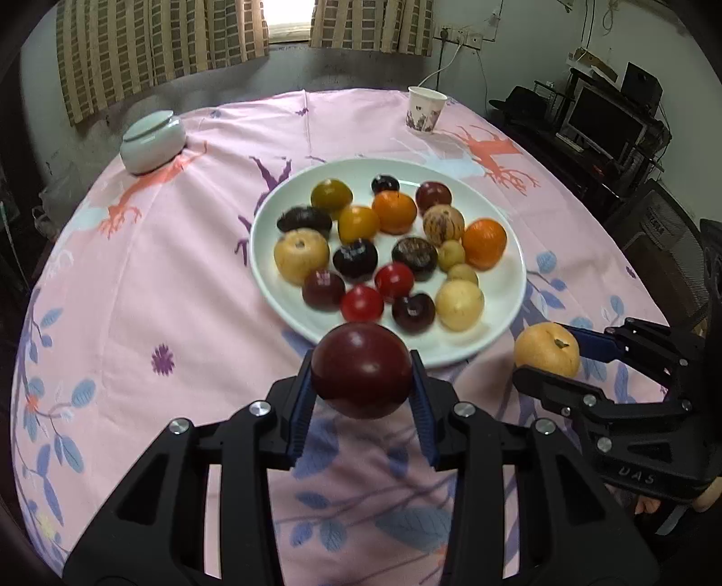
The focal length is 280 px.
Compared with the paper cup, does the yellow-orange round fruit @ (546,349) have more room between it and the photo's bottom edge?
no
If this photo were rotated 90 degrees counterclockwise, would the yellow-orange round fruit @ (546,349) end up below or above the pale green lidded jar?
above
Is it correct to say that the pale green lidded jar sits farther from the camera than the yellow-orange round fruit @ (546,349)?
yes
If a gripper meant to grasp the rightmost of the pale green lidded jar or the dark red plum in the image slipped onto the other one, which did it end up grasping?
the pale green lidded jar
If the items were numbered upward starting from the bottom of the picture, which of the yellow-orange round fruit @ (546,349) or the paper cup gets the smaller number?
the yellow-orange round fruit
